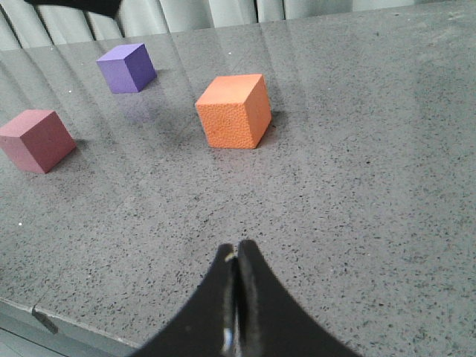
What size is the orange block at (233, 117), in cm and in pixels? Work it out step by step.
Physical span ≈ 8.4 cm
Opposite edges: (230, 75), (236, 148)
Span in the image = √((236 - 230)² + (148 - 75)²) = 73 px
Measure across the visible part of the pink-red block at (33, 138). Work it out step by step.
Physical span ≈ 7.9 cm
Opposite edges: (17, 115), (54, 166)
Span in the image = √((54 - 17)² + (166 - 115)²) = 63 px
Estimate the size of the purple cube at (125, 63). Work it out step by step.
Physical span ≈ 8.3 cm
Opposite edges: (116, 46), (139, 91)
Span in the image = √((139 - 116)² + (91 - 46)²) = 51 px
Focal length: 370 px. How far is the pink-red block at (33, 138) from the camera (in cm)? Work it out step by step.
Depth = focal length · physical span / span in the image = 370 · 7.9 / 63 = 46.4 cm
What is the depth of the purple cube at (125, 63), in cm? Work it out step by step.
Depth = focal length · physical span / span in the image = 370 · 8.3 / 51 = 60.2 cm
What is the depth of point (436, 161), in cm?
32.5
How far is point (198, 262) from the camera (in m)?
0.300
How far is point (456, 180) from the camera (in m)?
0.303
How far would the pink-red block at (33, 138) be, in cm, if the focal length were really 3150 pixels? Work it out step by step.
Depth = focal length · physical span / span in the image = 3150 · 7.9 / 63 = 395.0 cm
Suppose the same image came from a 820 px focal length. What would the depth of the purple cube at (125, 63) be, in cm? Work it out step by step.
Depth = focal length · physical span / span in the image = 820 · 8.3 / 51 = 133.5 cm
